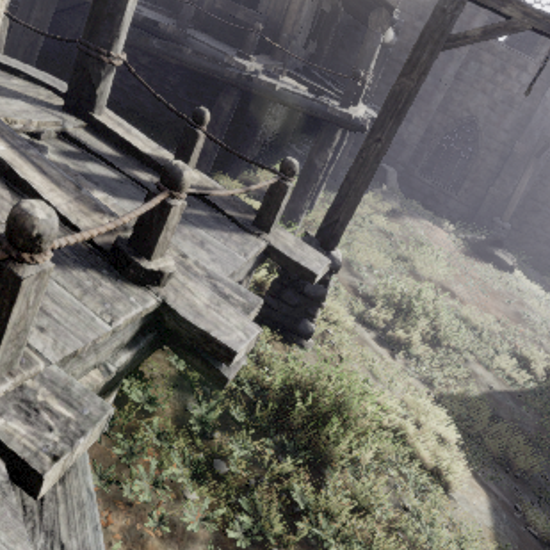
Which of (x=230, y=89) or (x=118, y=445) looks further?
(x=230, y=89)

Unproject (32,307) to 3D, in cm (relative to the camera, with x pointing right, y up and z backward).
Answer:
(-100, -12, -237)

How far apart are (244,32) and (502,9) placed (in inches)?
322

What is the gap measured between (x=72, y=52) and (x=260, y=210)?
34.6 ft

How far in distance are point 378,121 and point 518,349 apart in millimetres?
7739

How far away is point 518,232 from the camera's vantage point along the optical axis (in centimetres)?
2364

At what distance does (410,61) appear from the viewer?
6.23 metres

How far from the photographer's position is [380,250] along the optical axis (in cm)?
1428

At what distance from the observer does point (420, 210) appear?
1978 centimetres

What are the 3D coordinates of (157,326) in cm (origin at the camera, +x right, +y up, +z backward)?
(-77, -31, -382)

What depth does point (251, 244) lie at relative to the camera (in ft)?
18.1

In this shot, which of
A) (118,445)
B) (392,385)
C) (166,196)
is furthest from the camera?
(392,385)

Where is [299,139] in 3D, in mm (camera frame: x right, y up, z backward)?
(946, 5229, -21137)

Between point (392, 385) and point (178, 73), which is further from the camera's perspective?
point (178, 73)

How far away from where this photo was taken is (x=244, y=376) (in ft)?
19.0

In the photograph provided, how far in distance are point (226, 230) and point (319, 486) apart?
2346 mm

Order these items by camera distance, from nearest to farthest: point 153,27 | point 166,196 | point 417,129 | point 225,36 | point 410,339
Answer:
point 166,196
point 410,339
point 153,27
point 225,36
point 417,129

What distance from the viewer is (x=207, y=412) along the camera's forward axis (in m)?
5.25

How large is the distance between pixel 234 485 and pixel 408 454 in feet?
7.38

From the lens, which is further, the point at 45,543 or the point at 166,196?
the point at 166,196

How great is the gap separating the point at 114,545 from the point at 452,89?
2226 centimetres

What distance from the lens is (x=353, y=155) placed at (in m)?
23.9

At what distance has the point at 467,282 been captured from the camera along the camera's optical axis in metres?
14.8
